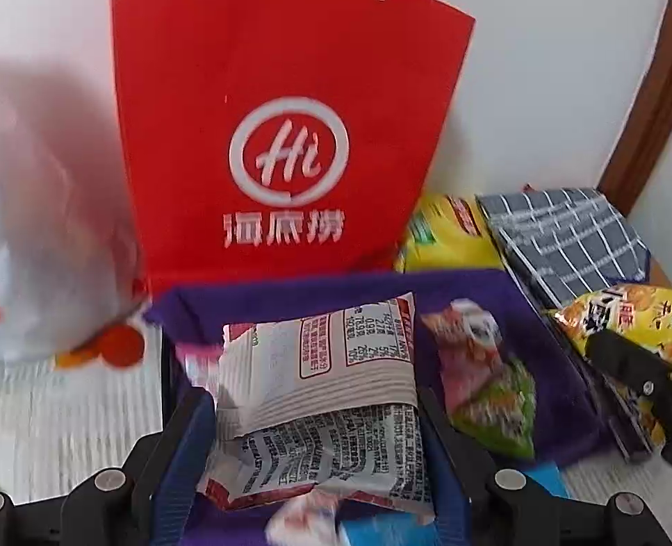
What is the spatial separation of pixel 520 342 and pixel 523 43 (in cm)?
32.7

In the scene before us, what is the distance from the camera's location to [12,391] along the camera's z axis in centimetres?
26.5

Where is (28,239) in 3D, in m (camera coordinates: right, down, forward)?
(-0.195, -0.024, 0.220)

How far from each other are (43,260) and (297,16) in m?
0.226

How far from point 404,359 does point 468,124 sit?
0.428m

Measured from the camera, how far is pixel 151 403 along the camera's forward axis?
0.960 feet

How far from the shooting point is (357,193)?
12.85 inches

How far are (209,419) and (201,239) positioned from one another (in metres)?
0.237

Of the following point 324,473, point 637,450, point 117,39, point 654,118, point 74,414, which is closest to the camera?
point 324,473

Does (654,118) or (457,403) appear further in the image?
(654,118)

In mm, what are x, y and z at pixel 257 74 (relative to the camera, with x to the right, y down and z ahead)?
(-46, -121, 238)

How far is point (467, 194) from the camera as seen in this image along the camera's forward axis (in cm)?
53.7

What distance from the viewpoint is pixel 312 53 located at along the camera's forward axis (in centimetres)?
23.7

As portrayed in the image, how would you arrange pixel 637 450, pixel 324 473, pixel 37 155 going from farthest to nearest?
pixel 637 450
pixel 37 155
pixel 324 473

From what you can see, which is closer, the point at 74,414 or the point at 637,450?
the point at 74,414

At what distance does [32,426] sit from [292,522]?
21.5cm

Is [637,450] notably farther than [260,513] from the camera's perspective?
Yes

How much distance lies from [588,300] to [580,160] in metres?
0.508

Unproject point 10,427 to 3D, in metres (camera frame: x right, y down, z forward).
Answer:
(-0.250, 0.118, 0.243)

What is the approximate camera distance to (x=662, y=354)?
5.68 inches

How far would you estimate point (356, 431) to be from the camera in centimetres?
9.7

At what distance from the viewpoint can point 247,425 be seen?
0.339 feet

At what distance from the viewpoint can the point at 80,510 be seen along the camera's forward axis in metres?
0.057
